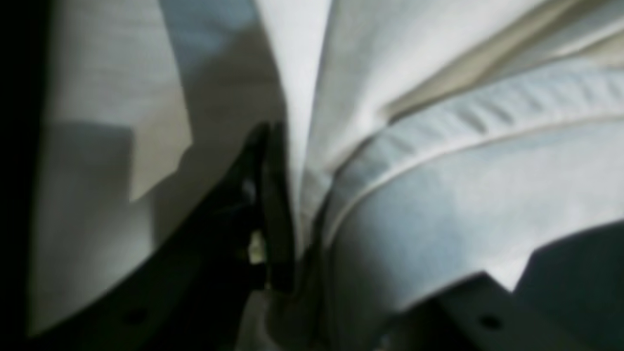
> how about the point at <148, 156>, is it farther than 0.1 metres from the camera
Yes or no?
Yes
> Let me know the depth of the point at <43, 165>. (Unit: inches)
Around 5.1 inches.
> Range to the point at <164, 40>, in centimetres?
It's about 11.6 centimetres away.
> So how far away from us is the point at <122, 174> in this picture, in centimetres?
About 12.6 centimetres.
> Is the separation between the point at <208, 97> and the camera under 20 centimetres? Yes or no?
Yes
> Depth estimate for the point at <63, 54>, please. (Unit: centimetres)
I'd say 12.3 centimetres.
